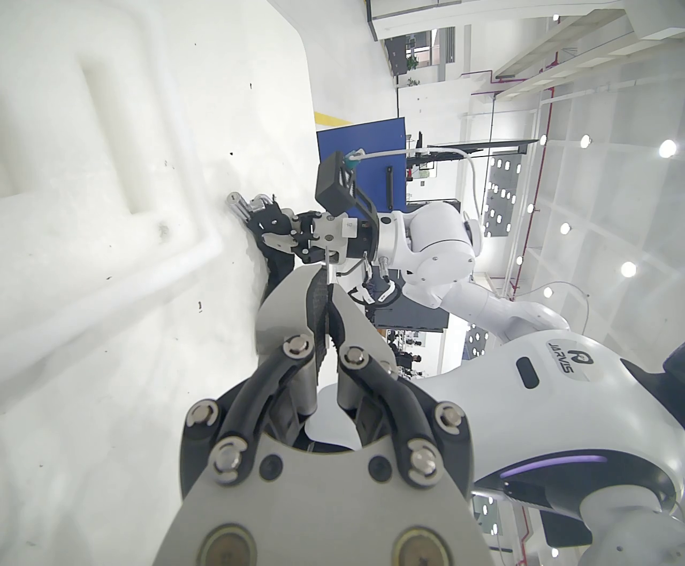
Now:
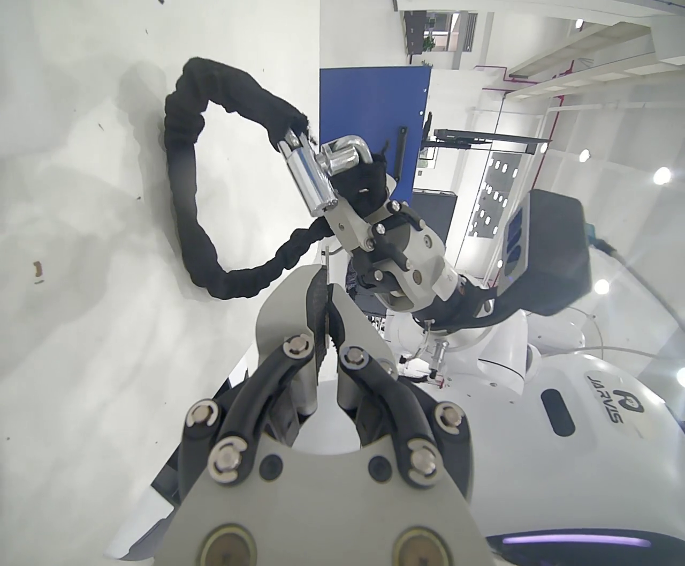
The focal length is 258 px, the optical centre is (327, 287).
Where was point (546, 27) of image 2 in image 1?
[524, 26]
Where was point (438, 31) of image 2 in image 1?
[420, 48]
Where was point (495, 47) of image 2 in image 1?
[477, 53]
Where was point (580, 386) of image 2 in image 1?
[542, 351]
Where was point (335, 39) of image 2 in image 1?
[325, 82]
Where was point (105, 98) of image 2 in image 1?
[216, 217]
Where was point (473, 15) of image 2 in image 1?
[451, 29]
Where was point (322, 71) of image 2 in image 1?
[318, 133]
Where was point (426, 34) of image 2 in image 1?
[408, 53]
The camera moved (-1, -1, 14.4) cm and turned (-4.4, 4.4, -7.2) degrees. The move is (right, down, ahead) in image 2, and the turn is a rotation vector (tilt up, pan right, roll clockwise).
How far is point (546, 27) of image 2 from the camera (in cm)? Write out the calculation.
In image 1: (524, 26)
Lens distortion: too large to triangulate
Depth by eye ≈ 426.2 cm
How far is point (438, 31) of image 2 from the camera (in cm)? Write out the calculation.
In image 1: (420, 48)
Lens distortion: too large to triangulate
Depth by eye ≈ 513.0 cm
